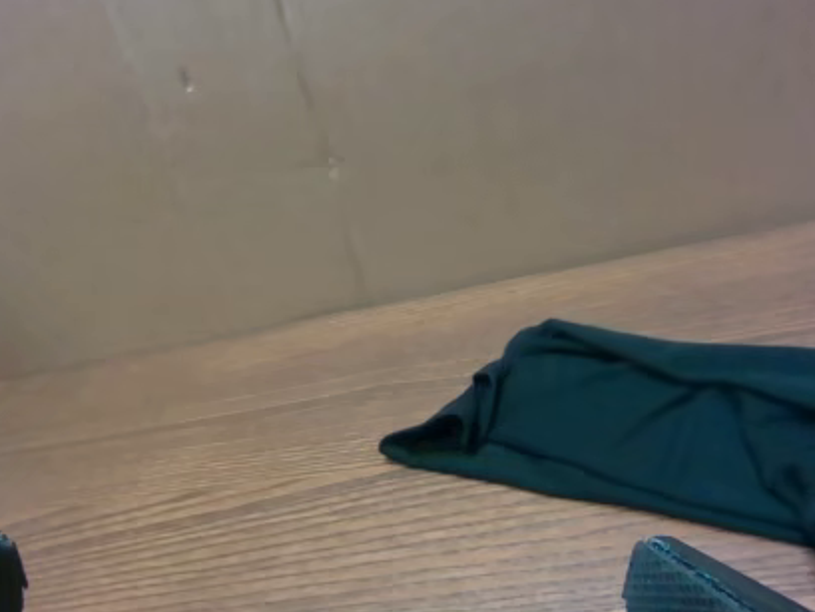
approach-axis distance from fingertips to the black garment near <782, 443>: 18.8 centimeters.
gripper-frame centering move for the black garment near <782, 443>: Right: 22.0 centimeters and down: 10.6 centimeters.
